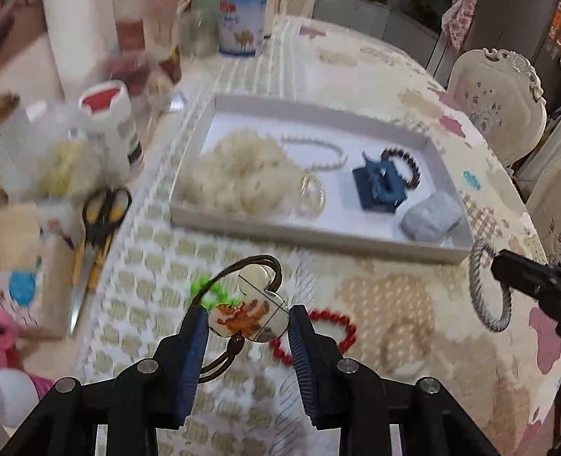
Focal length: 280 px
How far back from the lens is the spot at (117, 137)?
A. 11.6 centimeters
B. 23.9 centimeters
B.
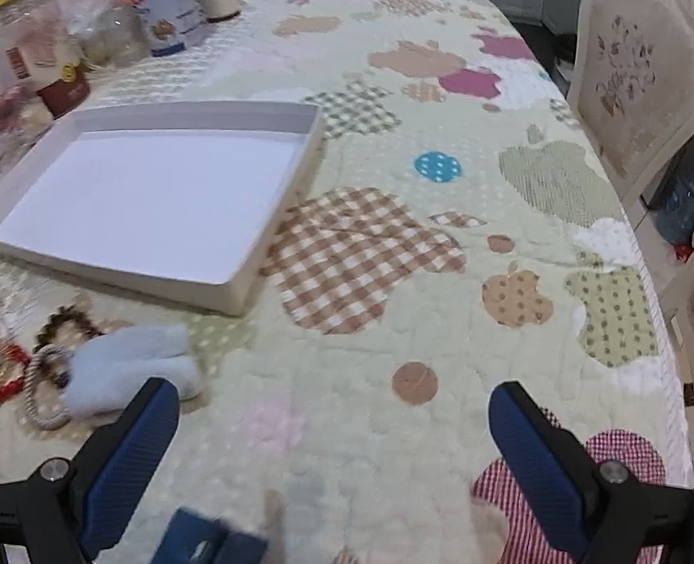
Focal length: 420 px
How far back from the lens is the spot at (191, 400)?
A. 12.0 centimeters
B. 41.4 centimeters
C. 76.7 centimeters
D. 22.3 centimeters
D.
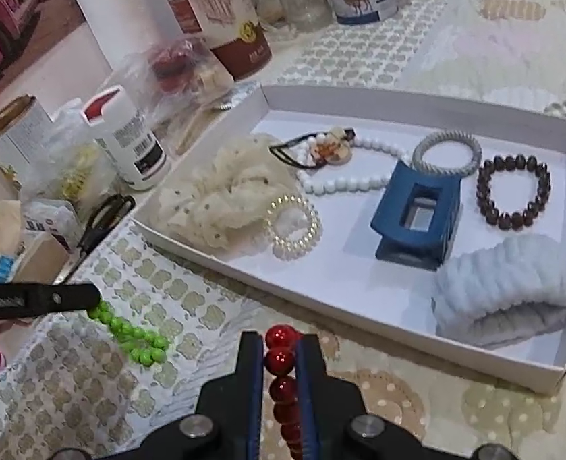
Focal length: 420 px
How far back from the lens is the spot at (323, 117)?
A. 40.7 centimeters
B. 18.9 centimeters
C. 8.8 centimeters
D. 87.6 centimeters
A.
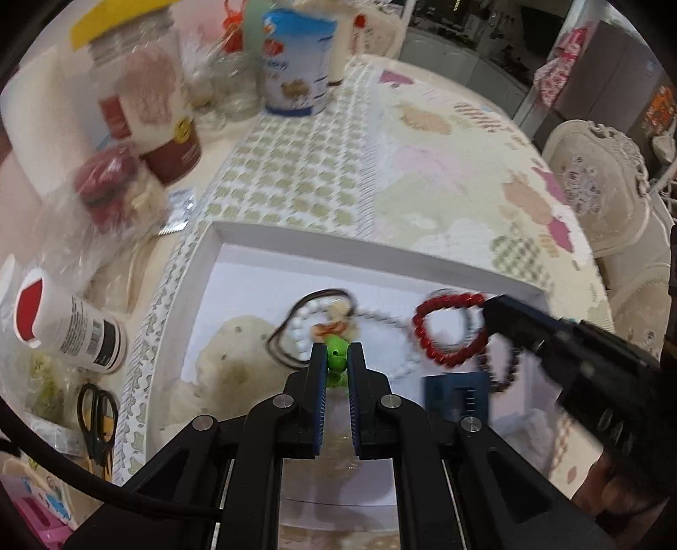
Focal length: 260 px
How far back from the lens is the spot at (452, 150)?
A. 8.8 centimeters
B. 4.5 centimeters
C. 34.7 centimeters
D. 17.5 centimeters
C.
